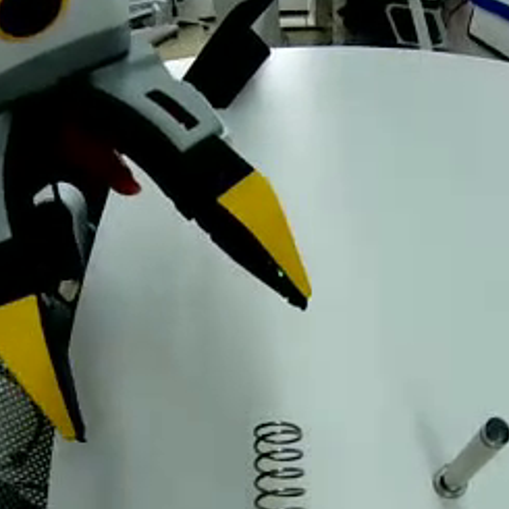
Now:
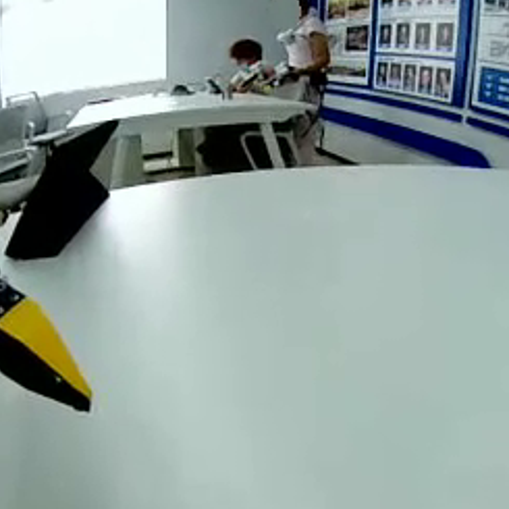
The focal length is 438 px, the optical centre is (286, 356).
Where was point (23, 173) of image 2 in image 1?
[149, 22]
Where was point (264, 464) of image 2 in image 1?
[438, 349]
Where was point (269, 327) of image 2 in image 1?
[444, 217]
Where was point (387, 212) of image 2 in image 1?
out of view
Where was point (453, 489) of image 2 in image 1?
out of view
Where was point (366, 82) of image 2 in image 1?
out of view
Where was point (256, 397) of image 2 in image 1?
[433, 284]
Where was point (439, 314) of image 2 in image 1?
out of view
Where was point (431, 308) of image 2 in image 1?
out of view
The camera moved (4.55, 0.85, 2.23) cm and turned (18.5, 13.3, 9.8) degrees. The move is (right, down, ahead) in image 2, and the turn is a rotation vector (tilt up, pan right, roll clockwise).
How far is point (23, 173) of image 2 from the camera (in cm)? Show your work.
Match in image 1: (149, 22)
Lens distortion: too large to triangulate
Depth by eye ≈ 268.4 cm
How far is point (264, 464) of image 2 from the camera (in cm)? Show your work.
Match in image 1: (438, 349)
Lens distortion: too large to triangulate
Depth by eye ≈ 21.7 cm
